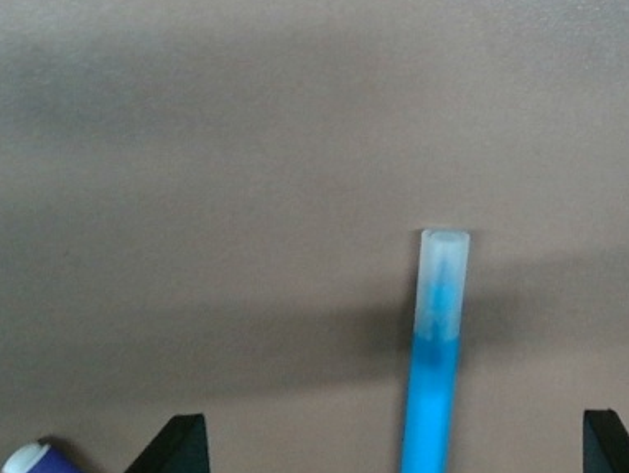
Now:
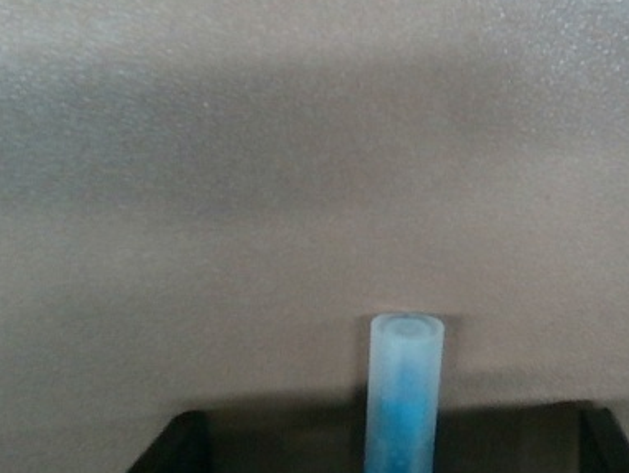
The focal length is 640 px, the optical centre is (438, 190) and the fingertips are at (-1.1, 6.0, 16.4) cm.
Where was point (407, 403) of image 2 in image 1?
[446, 285]
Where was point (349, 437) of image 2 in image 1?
[400, 309]
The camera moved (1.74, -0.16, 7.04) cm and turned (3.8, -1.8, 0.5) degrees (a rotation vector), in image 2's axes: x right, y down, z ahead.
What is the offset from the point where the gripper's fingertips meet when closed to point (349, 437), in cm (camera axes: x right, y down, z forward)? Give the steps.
Same point in image 1: (400, 309)
Lens distortion: small
Without the rotation = (400, 309) rotated by (-3.8, 1.8, -0.5) degrees = (421, 354)
Disparity in y = 354 - 437 = -83 px
Pixels from centre = 354 - 190 = 164 px
Depth = (focal length * move down - pixels from centre * move ahead) / disparity = (640 * (-0.16) - 164 * 7.04) / (-83) = (-102.4 - 1154.56) / (-83) = -1256.96 / (-83) = 15.1 cm
Right of the camera = (x - centre x) * depth / focal length = (349 - 438) * 15.1 / 640 = -2.1 cm
Down from the camera = (y - centre y) * depth / focal length = (437 - 190) * 15.1 / 640 = 5.8 cm
From the fingertips = (right, down, depth) - fingertips = (-2.1, 5.8, 15.1) - (-1.1, 6.0, 16.4) = (-1.0, -0.2, -1.3) cm
Between the fingers? yes
